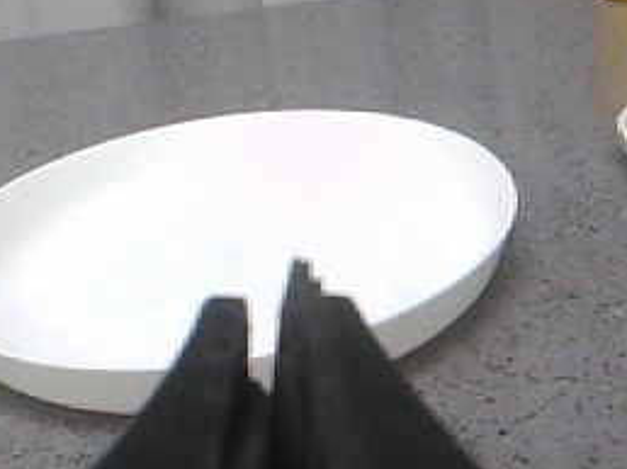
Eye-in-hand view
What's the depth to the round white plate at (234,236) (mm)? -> 412 millimeters
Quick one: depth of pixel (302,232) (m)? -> 0.410 meters
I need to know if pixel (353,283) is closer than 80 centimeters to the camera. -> yes
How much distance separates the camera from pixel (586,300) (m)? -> 0.343 meters
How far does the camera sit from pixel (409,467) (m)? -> 0.086 meters
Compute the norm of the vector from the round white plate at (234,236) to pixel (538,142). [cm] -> 13.0 centimeters
